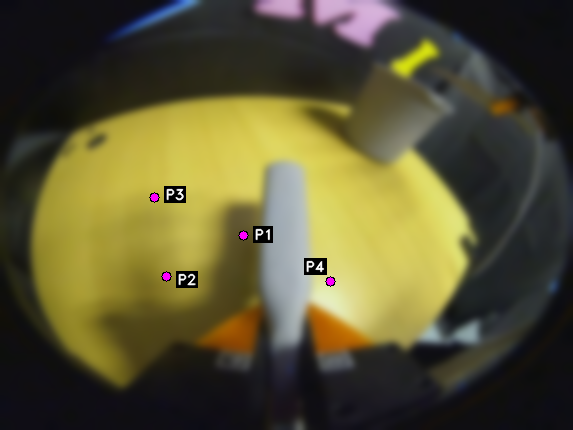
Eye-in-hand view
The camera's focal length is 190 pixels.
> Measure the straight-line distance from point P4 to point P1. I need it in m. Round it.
about 0.12m
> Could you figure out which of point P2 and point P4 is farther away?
point P4
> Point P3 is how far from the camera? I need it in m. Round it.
about 0.20m
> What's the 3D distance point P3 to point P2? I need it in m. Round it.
about 0.11m
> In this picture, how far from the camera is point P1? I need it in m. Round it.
about 0.21m
